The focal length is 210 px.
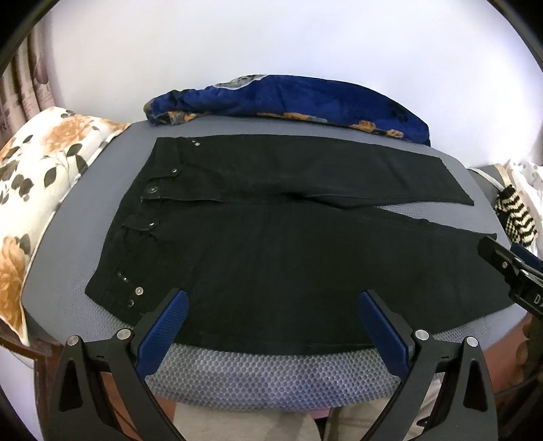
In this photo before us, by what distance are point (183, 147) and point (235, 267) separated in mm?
281

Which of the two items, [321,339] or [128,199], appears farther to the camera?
[128,199]

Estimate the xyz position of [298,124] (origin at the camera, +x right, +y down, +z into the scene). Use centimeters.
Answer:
(6.6, -26.0, 47.1)

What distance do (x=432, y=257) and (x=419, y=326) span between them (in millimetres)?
121

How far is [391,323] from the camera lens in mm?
72

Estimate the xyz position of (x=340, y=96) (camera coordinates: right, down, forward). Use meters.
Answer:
(0.169, -0.328, 0.420)

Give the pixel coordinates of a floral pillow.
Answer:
[44,176]

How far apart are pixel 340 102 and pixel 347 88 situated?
0.168ft

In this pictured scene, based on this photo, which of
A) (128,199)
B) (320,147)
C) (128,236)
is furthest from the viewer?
(320,147)

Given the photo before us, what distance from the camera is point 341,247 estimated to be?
0.26m

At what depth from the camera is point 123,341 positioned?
0.190 ft

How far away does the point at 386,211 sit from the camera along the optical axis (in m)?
0.31

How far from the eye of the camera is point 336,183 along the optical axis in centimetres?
33.0

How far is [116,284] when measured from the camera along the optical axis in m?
0.20

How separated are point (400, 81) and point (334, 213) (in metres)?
0.54

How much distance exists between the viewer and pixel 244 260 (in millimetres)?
239

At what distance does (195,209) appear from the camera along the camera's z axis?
0.899ft

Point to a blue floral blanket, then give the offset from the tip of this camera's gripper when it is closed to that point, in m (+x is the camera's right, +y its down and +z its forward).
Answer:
(288,101), offset (0.040, -0.337, 0.297)

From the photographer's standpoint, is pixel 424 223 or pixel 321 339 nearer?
pixel 321 339
